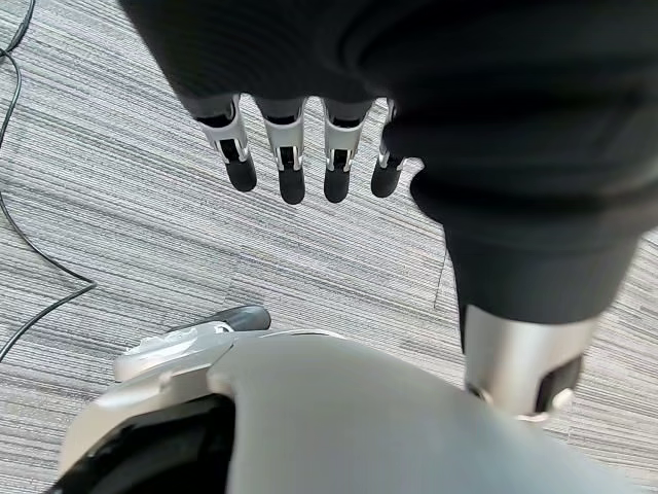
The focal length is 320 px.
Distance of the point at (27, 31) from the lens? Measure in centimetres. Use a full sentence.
The range from the camera to the point at (27, 31) is 45.8 centimeters.
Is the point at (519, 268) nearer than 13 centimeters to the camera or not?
yes
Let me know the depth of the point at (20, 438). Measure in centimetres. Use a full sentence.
Looking through the camera, the point at (20, 438) is about 45.5 centimeters away.
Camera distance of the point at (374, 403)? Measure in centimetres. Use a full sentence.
Seen from the camera, the point at (374, 403) lies at a depth of 8.3 centimeters.
